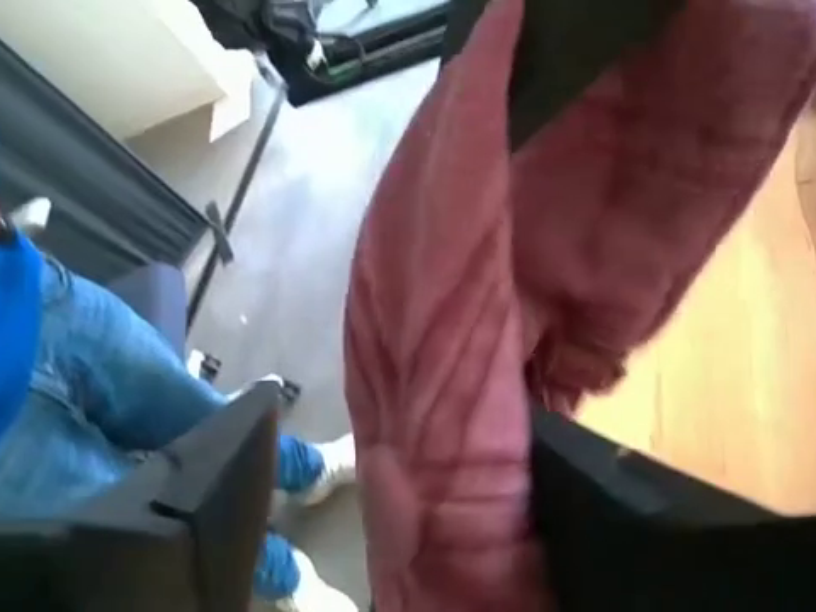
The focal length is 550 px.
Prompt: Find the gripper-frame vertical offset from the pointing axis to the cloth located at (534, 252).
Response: 2.6 cm up

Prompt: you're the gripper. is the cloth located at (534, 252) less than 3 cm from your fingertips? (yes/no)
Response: No

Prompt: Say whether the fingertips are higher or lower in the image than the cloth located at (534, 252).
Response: Lower

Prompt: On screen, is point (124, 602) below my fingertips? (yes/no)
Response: Yes

